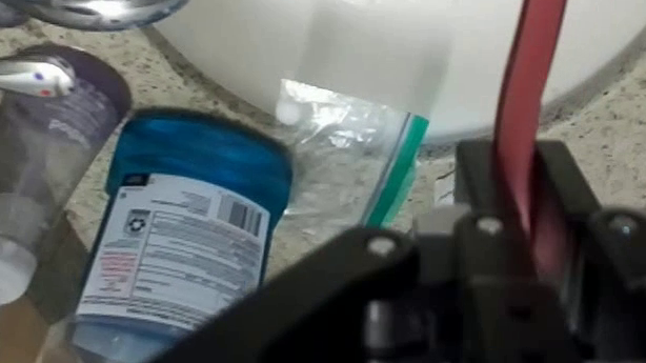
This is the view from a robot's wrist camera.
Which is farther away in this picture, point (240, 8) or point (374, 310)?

Point (240, 8)

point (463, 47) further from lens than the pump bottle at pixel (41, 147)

Yes

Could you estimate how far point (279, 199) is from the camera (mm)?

547 mm

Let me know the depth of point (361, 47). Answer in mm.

582 mm

